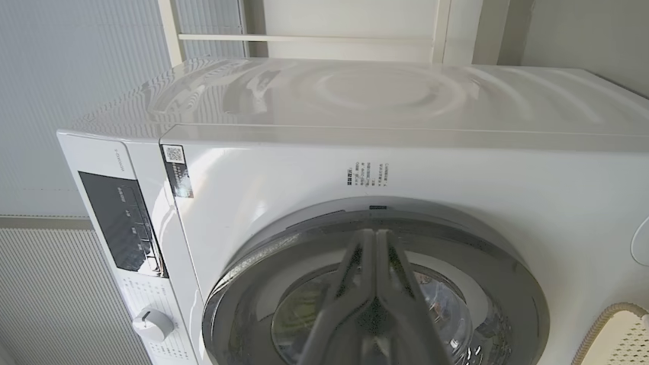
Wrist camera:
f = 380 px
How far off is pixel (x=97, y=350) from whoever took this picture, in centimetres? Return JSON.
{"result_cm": 197}

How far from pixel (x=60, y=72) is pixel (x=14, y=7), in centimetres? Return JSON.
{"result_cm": 22}

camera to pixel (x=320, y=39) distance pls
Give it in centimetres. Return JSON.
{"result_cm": 113}

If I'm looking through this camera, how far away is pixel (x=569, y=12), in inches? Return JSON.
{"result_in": 29}

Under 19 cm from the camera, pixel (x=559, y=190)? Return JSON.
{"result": false}

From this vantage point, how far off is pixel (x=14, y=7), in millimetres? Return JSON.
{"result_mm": 1191}

